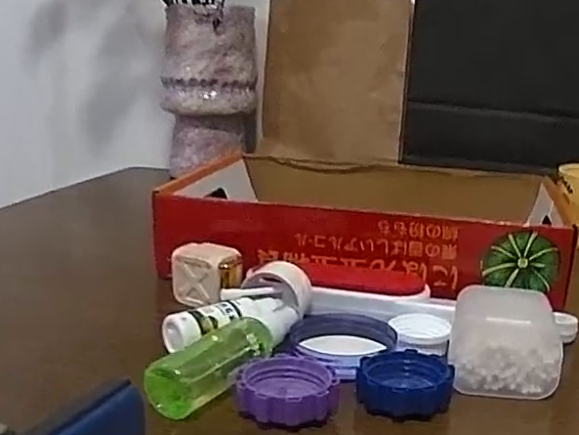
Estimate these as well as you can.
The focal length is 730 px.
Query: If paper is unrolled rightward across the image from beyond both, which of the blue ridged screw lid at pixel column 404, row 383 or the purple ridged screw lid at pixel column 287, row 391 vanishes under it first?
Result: The purple ridged screw lid.
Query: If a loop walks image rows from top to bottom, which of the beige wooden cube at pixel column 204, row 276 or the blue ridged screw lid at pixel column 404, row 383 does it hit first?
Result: The beige wooden cube.
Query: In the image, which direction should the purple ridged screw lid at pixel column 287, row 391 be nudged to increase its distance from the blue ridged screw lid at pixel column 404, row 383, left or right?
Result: Left.
